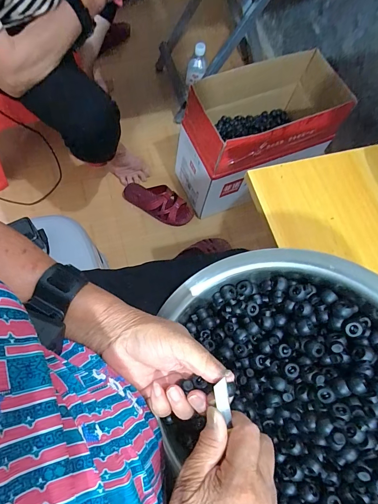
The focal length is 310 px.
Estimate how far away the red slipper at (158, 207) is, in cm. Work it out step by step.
Opposite edges: (129, 184), (189, 221)
Physical size across the line of sight ~ 22.9 cm
Apparent size = sqrt((189 - 129)**2 + (221 - 184)**2) = 70 px
Depth = focal length * physical size / apparent size = 310 * 22.9 / 70 = 101.4 cm
